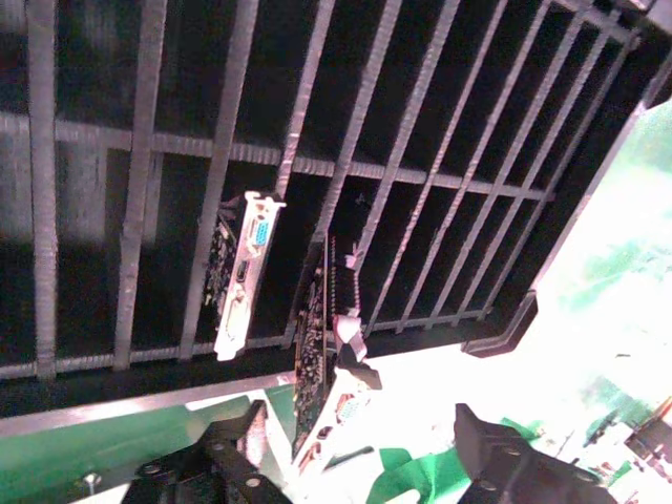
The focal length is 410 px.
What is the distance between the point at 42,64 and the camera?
6.44 inches

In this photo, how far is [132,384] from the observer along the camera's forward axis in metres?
0.253

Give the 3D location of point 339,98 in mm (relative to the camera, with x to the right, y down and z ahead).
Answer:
(1, -96, 251)

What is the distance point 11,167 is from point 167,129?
163 mm

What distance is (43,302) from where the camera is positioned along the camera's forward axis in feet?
0.704

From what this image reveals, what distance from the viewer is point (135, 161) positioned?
0.199 meters

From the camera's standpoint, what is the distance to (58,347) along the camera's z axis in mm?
242

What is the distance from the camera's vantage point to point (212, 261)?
0.262m

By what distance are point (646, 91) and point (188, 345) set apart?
0.401 metres

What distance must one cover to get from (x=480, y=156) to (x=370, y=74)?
123mm

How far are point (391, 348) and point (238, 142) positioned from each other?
0.228 meters

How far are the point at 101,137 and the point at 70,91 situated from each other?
0.117 feet

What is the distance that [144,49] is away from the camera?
0.177m

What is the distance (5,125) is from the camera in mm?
169

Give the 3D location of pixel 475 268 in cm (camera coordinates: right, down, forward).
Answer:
(13.0, 1.3, 39.0)

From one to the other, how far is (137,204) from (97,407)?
0.410 feet

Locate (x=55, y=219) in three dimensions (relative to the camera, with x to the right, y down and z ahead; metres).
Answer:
(-0.137, -0.017, 0.197)

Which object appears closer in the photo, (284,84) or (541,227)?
(284,84)

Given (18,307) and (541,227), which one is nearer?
(18,307)

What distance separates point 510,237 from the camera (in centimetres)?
40.2

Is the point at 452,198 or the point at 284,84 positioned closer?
the point at 284,84
